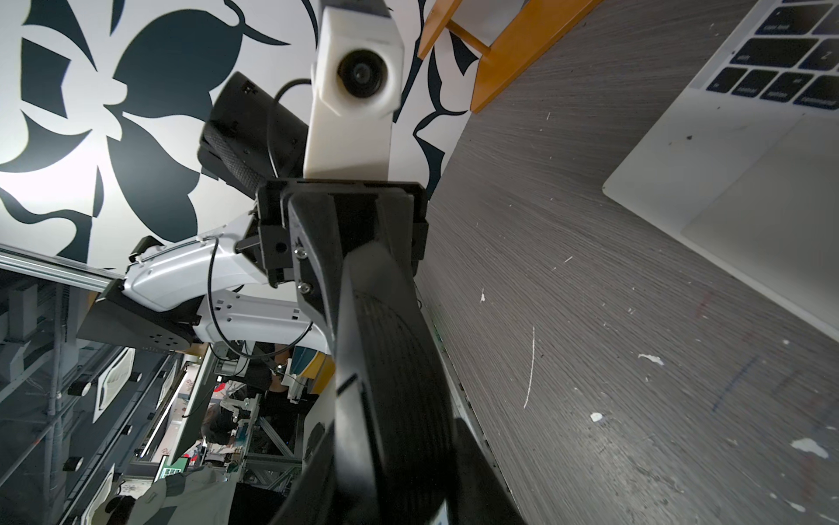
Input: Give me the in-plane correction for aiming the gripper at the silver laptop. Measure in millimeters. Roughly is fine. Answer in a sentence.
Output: Aligning the claw with the silver laptop in the end effector's frame takes 224 mm to the right and 49 mm up.
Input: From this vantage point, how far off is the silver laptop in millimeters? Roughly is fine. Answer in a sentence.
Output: The distance between the lens and the silver laptop is 202 mm.
